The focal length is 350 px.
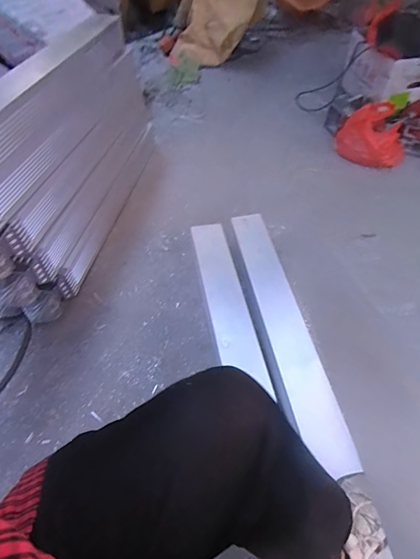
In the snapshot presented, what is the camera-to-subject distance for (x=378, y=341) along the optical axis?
1.03 m

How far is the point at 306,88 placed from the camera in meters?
1.83

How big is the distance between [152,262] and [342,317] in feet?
2.04

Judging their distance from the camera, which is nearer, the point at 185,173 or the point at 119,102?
the point at 119,102

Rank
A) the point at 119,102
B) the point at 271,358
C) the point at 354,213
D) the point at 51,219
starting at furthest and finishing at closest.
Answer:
the point at 354,213, the point at 119,102, the point at 51,219, the point at 271,358

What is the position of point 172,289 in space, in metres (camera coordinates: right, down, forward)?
(-0.115, 0.032, 1.071)

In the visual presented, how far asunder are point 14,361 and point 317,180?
48.53 inches

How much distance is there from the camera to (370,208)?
1.32m

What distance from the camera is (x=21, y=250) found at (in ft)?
2.81

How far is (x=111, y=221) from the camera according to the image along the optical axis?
119.7cm

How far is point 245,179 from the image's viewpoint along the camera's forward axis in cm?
141.0

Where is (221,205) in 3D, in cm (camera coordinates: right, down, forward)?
(4.4, -28.1, 131.4)

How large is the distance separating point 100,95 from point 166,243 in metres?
0.50

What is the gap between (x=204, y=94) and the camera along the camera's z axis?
72.41 inches

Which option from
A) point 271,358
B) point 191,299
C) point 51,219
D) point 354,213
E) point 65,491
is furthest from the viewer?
point 354,213

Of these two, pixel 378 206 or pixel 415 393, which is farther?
pixel 378 206

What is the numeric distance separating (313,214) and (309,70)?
47.05 inches

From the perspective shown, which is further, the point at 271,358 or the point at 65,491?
the point at 271,358

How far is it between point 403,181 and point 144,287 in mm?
1118

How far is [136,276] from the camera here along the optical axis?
1106mm

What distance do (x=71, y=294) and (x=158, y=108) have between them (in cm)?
111.1

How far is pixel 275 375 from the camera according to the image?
791mm

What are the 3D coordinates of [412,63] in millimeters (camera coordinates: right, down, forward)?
(849, -904, 1461)
